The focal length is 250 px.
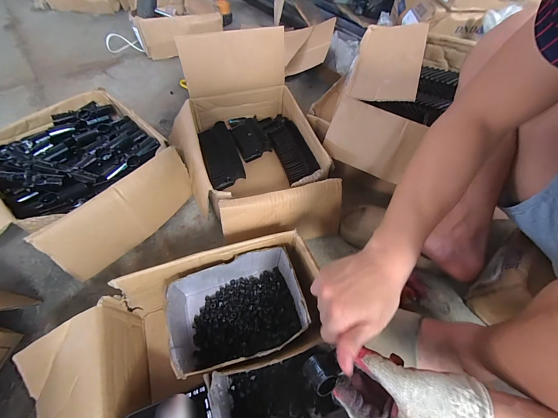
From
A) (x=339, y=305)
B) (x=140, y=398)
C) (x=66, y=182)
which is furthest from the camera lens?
(x=66, y=182)

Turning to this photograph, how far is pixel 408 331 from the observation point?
1.343ft

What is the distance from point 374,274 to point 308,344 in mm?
165

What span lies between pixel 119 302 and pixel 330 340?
1.084 ft

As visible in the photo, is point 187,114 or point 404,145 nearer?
point 404,145

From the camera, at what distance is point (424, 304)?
0.496 m

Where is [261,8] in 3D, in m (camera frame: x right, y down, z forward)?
(-0.096, -1.117, 1.378)

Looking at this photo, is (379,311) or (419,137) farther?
(419,137)

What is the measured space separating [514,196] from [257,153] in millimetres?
555

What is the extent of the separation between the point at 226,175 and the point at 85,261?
1.078 ft

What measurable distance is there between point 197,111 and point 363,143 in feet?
1.470

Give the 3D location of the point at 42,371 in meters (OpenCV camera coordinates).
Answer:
(-0.330, 0.227, 0.345)

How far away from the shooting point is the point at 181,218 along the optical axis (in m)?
0.602

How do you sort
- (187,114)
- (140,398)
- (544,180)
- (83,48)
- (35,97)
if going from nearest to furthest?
(140,398) < (544,180) < (187,114) < (35,97) < (83,48)

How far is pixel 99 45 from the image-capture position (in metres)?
1.055

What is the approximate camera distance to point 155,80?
3.068 ft

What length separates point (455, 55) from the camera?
61.6 centimetres

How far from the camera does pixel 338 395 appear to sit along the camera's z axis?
291 mm

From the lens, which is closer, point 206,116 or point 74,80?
point 206,116

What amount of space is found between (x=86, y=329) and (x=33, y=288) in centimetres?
26.8

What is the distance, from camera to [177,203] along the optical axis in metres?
0.603

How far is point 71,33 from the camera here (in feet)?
3.737

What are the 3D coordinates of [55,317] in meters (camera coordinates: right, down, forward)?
(-0.418, 0.204, 0.464)
